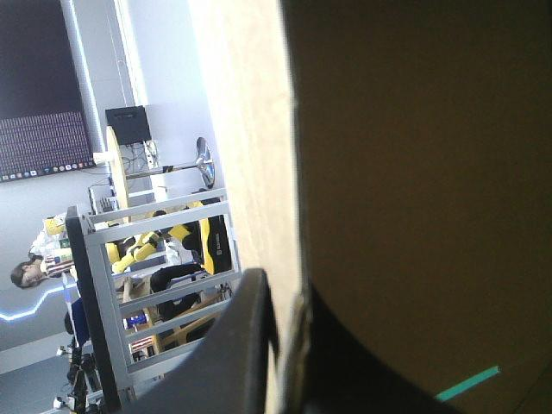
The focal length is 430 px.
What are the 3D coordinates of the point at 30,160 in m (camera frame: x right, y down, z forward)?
(-2.267, -0.234, 4.038)

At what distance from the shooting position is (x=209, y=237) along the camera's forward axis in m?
2.861

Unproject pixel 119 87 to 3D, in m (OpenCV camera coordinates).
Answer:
(-1.498, -0.963, 4.200)

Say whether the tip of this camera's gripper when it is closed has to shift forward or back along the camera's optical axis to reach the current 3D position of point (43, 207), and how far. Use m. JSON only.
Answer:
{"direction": "forward", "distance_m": 4.043}

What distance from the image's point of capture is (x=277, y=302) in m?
0.107

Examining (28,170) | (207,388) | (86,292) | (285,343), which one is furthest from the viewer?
(28,170)

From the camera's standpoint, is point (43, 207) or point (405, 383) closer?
point (405, 383)

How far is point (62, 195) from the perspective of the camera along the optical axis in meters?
4.218

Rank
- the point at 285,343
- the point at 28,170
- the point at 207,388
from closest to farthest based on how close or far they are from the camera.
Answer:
the point at 207,388 → the point at 285,343 → the point at 28,170

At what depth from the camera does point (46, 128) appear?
405.5 centimetres

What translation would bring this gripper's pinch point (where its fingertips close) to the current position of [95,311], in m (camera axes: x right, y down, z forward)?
(-0.525, 0.342, 1.152)

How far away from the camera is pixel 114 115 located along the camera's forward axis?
3.903 m

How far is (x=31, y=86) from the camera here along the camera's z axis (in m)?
3.981

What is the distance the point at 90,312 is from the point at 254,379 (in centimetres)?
135.6

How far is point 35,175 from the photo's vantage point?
406.9 centimetres

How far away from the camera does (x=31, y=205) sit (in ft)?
13.527

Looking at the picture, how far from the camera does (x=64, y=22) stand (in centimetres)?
405.2

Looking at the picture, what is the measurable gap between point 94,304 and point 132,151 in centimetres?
293.9

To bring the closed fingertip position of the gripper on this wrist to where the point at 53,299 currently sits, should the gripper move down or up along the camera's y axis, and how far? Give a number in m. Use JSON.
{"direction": "down", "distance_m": 1.123}

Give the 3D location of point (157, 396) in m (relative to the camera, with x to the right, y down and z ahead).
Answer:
(-0.017, 0.030, 0.062)

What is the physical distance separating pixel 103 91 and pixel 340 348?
449.0 cm

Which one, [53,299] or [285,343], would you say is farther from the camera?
[53,299]

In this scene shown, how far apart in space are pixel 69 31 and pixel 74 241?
3507mm

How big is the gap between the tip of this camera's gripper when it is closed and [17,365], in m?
5.186

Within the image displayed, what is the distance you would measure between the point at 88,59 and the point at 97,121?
1.909 ft

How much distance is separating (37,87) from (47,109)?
20.9cm

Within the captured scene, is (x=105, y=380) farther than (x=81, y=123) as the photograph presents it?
No
